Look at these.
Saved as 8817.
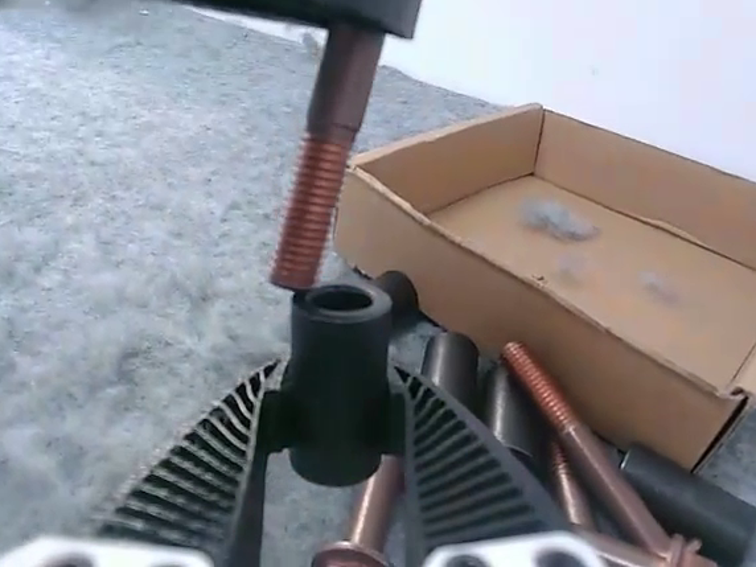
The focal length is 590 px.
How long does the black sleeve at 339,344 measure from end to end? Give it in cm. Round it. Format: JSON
{"estimate_cm": 4}
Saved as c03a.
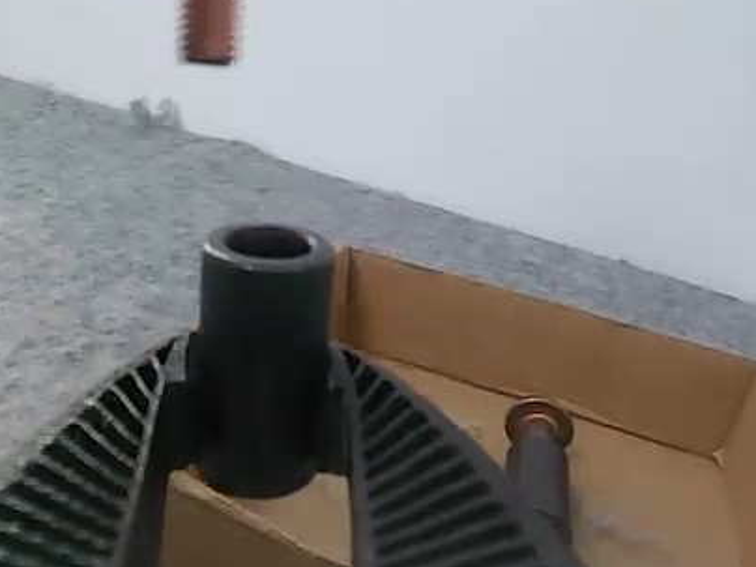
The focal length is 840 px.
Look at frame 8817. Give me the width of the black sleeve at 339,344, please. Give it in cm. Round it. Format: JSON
{"estimate_cm": 2}
